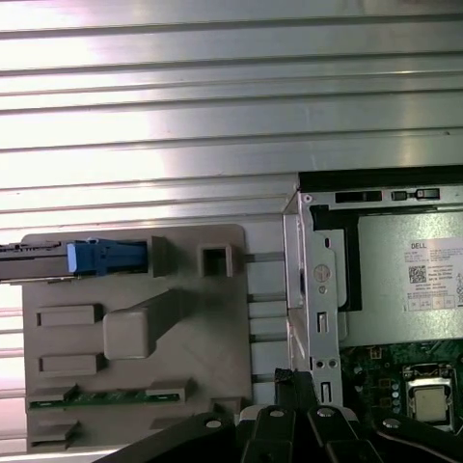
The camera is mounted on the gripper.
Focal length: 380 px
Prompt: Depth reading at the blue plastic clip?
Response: 0.233 m

